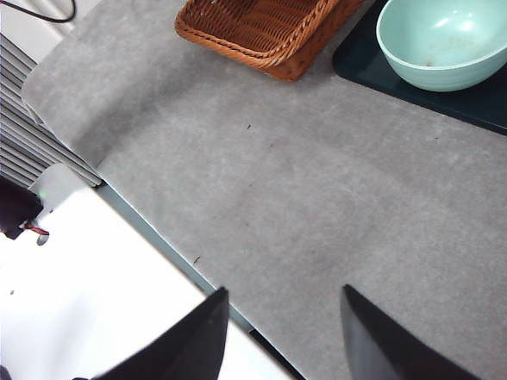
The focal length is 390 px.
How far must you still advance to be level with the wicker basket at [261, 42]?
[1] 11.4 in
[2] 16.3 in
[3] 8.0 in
2
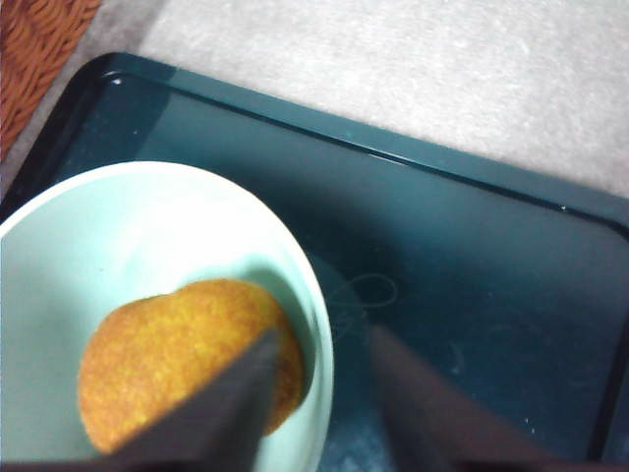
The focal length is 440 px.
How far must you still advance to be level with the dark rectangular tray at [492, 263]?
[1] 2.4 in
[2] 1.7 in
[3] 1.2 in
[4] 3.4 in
2
